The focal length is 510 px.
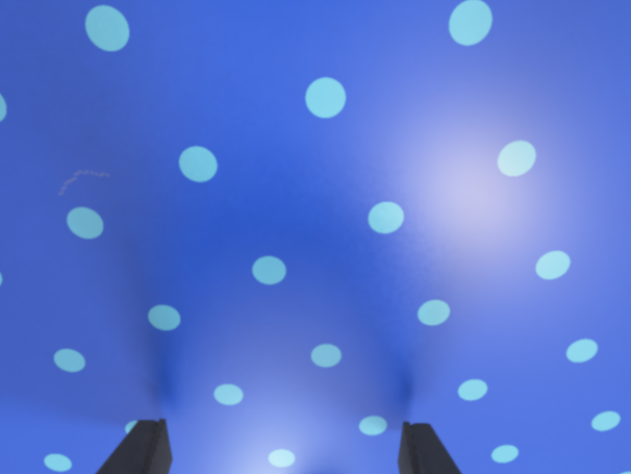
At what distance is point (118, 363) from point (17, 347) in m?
0.018

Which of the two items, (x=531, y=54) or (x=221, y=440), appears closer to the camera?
(x=531, y=54)

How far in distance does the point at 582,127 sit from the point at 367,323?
47 millimetres

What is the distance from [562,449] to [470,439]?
0.021 meters

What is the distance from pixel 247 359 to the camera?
0.098m

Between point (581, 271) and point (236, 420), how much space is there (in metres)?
0.072

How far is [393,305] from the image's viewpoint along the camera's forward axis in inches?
3.62

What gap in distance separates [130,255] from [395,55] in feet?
0.173

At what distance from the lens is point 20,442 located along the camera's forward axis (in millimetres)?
108

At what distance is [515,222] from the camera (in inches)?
3.31

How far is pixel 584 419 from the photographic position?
0.352ft

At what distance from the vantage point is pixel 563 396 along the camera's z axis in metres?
0.104

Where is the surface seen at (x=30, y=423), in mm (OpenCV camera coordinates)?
(-59, 38, 105)

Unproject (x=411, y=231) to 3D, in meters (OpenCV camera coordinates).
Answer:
(0.016, -0.001, 0.085)

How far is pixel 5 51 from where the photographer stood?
0.230 ft

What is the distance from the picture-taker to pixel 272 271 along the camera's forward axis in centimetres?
8.8

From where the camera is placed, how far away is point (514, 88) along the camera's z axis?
0.241ft

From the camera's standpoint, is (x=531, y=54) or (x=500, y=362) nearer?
(x=531, y=54)

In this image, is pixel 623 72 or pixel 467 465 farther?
pixel 467 465

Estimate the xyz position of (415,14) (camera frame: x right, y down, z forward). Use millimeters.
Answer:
(13, -30, 69)
